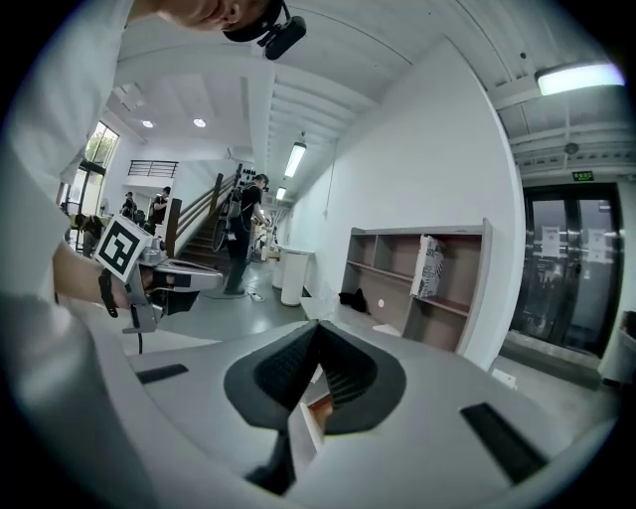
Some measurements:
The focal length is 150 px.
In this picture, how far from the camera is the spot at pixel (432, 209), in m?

0.676 metres.

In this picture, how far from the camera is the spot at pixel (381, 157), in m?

1.115 metres.

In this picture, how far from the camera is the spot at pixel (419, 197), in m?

0.756 metres.

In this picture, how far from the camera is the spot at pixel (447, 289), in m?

0.542 metres.

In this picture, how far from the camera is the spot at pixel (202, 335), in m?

0.919 metres.

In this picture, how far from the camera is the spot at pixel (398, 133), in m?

0.914 metres.

